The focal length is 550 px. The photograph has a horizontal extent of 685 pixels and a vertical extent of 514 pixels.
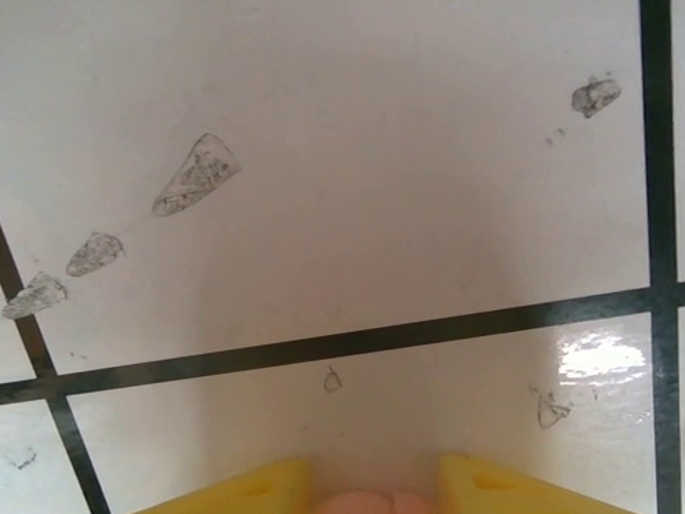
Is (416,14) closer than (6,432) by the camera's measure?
Yes

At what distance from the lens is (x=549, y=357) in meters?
0.08

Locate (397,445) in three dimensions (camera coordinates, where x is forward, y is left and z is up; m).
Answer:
(0.089, -0.009, -0.032)

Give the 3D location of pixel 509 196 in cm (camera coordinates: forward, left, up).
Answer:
(7.7, -2.4, 0.9)

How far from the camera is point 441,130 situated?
76 millimetres

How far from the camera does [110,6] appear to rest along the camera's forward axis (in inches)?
2.99

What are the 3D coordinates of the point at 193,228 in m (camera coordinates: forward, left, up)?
(0.083, 0.022, 0.004)

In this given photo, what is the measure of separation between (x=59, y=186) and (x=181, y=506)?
0.05m

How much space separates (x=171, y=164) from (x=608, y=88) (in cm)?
6.2

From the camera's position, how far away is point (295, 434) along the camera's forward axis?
91mm

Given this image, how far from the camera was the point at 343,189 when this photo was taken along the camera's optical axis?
0.08m

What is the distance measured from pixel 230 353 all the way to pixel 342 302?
0.02 meters

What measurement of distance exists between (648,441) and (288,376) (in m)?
0.06

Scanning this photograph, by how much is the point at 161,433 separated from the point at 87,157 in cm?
4.7

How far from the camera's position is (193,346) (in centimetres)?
8.8

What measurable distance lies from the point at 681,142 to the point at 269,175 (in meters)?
0.06

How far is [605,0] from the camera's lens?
0.07 m

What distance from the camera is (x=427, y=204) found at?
3.09 inches

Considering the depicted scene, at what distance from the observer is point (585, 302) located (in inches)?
3.14
